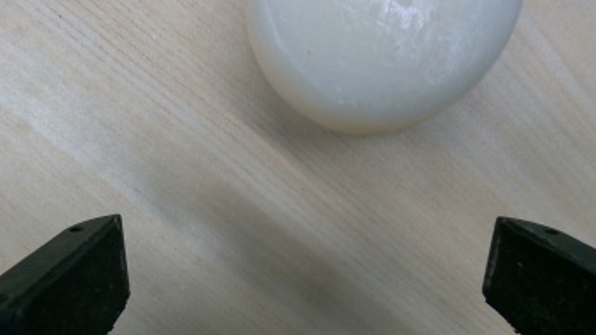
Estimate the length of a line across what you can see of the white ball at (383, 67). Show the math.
Real size: about 5.5 cm
Edges: (262, 67), (489, 67)
Apparent size = 489 - 262 = 227 px
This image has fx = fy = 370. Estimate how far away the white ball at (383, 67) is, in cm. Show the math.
Depth = focal length * real size / apparent size = 370 * 5.5 / 227 = 9.0 cm
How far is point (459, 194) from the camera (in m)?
0.129
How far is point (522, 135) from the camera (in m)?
0.125
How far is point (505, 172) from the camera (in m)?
0.127
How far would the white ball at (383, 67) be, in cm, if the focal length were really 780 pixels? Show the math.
Depth = focal length * real size / apparent size = 780 * 5.5 / 227 = 18.9 cm
